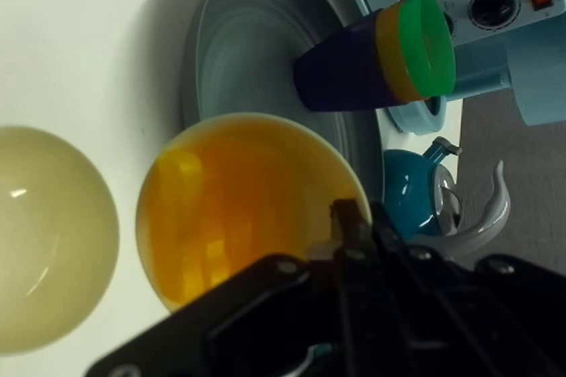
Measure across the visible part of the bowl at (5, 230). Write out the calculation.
Real size ≈ 8.0 cm
Edge pixels: (4, 127), (4, 353)
Apparent size = 353 - 127 = 226 px
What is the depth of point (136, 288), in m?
0.261
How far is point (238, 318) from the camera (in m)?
0.102
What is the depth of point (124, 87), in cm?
27.6
